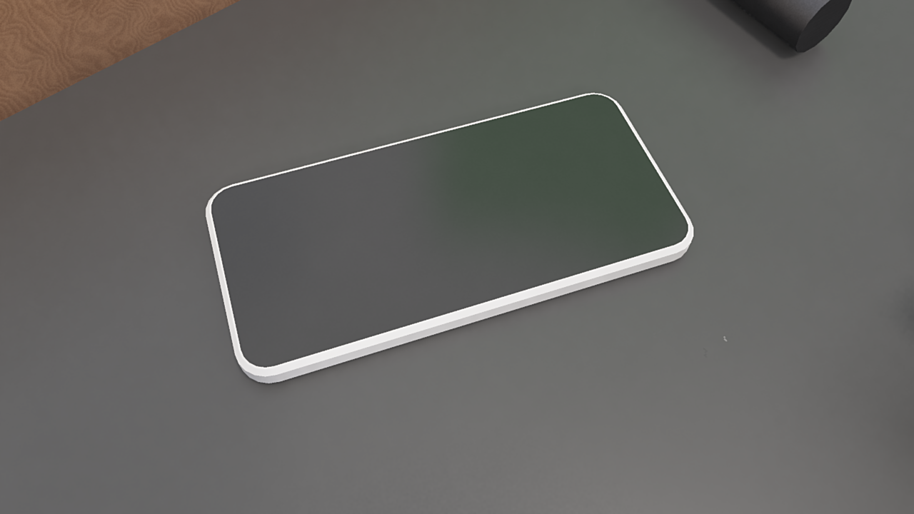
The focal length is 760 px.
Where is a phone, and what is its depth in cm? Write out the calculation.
Position in the image: (437, 233)
Endpoints: (222, 293), (654, 161)
Size in the image = √((654 − 222)² + (293 − 161)²) = 452 px
True size ≈ 14.5 cm
Distance = focal length × true size ÷ size in the image = 760 × 14.5 ÷ 452 = 24.4 cm
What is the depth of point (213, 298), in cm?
23.7
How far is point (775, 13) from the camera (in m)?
0.286
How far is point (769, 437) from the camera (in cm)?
21.5
